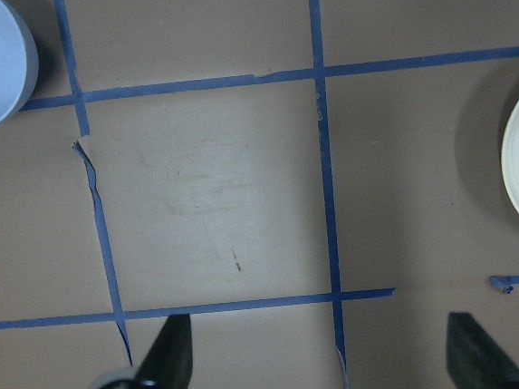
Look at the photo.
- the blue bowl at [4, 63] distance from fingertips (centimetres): 41
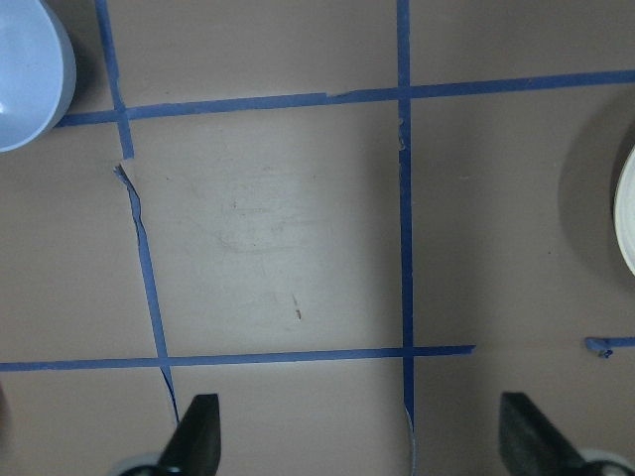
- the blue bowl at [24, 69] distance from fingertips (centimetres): 40
